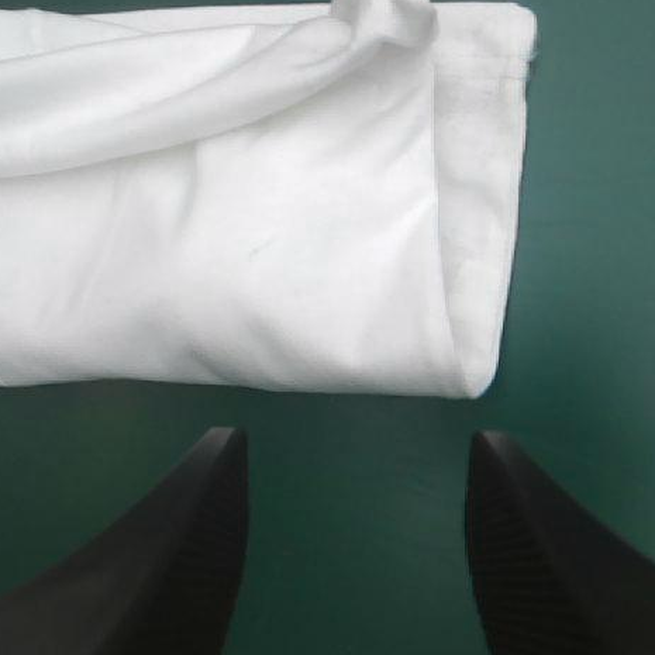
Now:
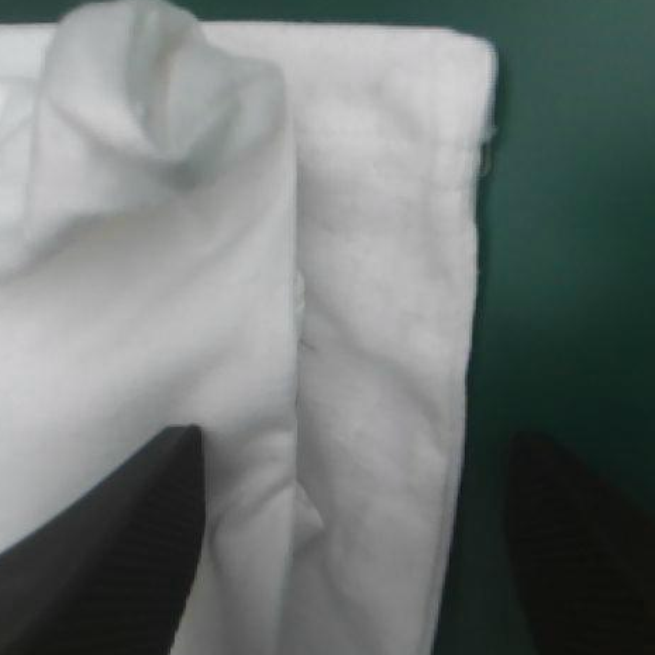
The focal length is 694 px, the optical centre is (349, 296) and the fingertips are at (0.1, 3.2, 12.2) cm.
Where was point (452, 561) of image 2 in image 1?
[509, 293]
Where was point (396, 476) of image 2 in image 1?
[476, 250]
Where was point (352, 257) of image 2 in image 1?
[453, 127]
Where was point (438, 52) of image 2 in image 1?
[511, 13]
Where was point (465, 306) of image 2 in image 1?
[519, 146]
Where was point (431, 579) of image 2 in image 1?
[500, 299]
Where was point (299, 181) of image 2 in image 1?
[434, 75]
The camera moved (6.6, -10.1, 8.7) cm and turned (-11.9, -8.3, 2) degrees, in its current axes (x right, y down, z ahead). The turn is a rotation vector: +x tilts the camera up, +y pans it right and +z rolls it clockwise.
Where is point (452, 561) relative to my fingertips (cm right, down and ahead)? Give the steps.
In image 1: (509, 293)
Lens distortion: small
Without the rotation = (509, 293) rotated by (11.9, 8.3, -2) degrees = (622, 135)
Shift in y = 135 - 561 = -426 px
Pixels from centre = 135 - 296 = -161 px
Depth = (focal length * move down - pixels from centre * move ahead) / shift = (694 * (-10.1) - (-161) * 8.7) / (-426) = (-7009.4 - (-1400.7)) / (-426) = -5608.7 / (-426) = 13.2 cm
Right of the camera = (x - centre x) * depth / focal length = (452 - 349) * 13.2 / 694 = 2.0 cm
Down from the camera = (y - centre y) * depth / focal length = (561 - 296) * 13.2 / 694 = 5.0 cm
From the fingertips = (right, down, depth) - fingertips = (2.0, 5.0, 13.2) - (0.1, 3.2, 12.2) = (1.9, 1.8, 1.0) cm
Would the fingertips close on that exact spot? no
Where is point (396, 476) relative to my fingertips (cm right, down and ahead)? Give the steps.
In image 1: (476, 250)
Lens distortion: small
Without the rotation = (476, 250) rotated by (11.9, 8.3, -2) degrees = (586, 89)
Shift in y = 89 - 476 = -387 px
Pixels from centre = 89 - 296 = -207 px
Depth = (focal length * move down - pixels from centre * move ahead) / shift = (694 * (-10.1) - (-207) * 8.7) / (-387) = (-7009.4 - (-1800.9)) / (-387) = -5208.5 / (-387) = 13.5 cm
Right of the camera = (x - centre x) * depth / focal length = (396 - 349) * 13.5 / 694 = 0.9 cm
Down from the camera = (y - centre y) * depth / focal length = (476 - 296) * 13.5 / 694 = 3.5 cm
From the fingertips = (right, down, depth) - fingertips = (0.9, 3.5, 13.5) - (0.1, 3.2, 12.2) = (0.8, 0.3, 1.3) cm
Would the fingertips close on that exact spot? maybe
